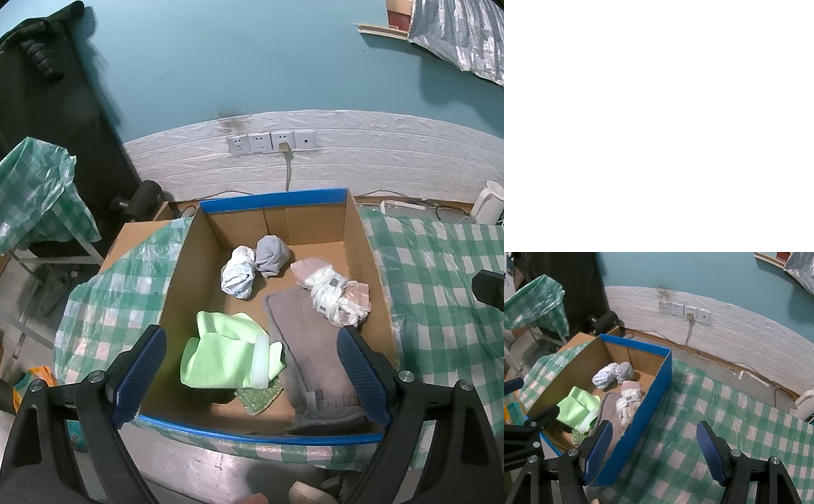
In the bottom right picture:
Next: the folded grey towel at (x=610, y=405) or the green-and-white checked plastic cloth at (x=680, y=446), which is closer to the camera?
the green-and-white checked plastic cloth

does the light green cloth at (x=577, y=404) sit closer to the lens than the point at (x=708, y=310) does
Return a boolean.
true

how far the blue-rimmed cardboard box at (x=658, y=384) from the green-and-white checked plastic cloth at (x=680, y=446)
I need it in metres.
0.136 metres

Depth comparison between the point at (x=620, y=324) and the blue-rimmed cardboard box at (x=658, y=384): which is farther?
the point at (x=620, y=324)

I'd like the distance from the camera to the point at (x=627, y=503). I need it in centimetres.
20.3 centimetres

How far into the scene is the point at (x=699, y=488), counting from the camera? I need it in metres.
0.229 metres

